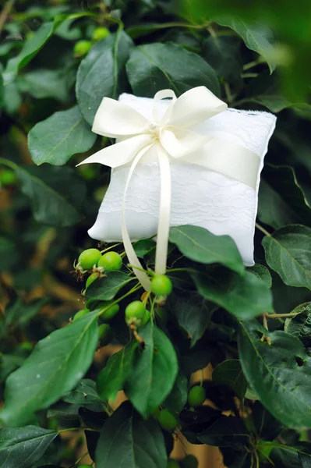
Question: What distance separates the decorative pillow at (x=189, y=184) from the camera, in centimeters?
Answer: About 57.6 centimeters.

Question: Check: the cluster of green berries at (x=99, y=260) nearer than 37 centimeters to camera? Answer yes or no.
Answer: No.

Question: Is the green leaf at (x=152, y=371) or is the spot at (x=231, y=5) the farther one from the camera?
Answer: The green leaf at (x=152, y=371).

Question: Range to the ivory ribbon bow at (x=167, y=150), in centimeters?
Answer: About 57.7 centimeters.

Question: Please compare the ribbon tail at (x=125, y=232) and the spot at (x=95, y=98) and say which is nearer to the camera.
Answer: The ribbon tail at (x=125, y=232).

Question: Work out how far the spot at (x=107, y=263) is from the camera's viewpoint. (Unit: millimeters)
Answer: About 568 millimeters.

